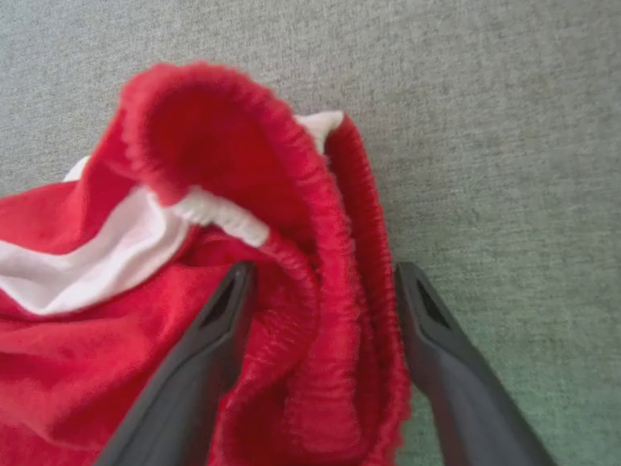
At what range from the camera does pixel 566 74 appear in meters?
0.10

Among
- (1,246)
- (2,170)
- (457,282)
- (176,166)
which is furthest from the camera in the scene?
(2,170)

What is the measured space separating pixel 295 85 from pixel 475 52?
57 millimetres

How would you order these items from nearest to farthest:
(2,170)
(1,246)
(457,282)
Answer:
(457,282)
(1,246)
(2,170)

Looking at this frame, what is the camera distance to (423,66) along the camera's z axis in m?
0.12

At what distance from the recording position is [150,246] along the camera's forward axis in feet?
0.35

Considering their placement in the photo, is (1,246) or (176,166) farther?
(1,246)

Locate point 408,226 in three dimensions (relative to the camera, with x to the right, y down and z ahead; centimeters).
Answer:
(2.8, -0.2, 11.2)

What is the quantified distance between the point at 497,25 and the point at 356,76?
0.04 meters

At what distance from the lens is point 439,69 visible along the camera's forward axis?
4.58 inches

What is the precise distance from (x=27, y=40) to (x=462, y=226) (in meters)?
0.22

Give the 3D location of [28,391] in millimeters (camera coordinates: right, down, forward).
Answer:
(-77, 43, 111)

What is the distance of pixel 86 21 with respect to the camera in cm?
18.0

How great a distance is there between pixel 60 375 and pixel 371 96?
0.12m

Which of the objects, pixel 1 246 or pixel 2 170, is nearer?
pixel 1 246

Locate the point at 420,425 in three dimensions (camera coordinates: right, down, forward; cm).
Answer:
(2.9, 5.1, 10.6)

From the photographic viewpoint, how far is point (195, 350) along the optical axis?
0.253ft

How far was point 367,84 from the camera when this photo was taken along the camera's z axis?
124mm

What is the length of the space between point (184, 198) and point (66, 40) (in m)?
0.15

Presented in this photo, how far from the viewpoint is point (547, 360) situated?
0.10m

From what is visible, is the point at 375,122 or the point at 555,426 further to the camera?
the point at 375,122

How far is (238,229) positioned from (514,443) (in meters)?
0.07

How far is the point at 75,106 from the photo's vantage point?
0.17 meters
